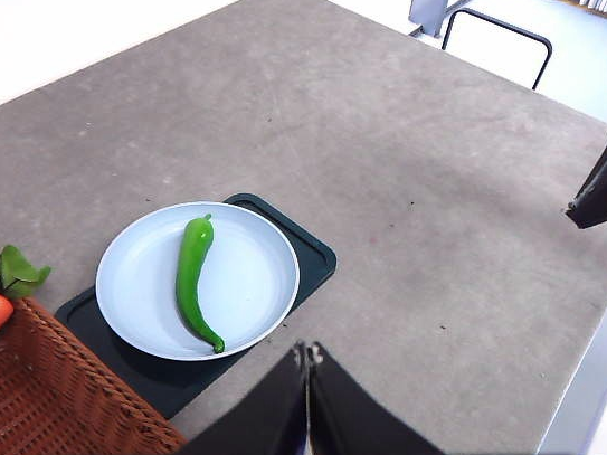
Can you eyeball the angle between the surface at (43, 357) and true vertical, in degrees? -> 23
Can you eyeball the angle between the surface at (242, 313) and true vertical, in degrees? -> 88
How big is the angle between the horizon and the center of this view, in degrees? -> 47
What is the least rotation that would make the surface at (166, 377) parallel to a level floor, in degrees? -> 1
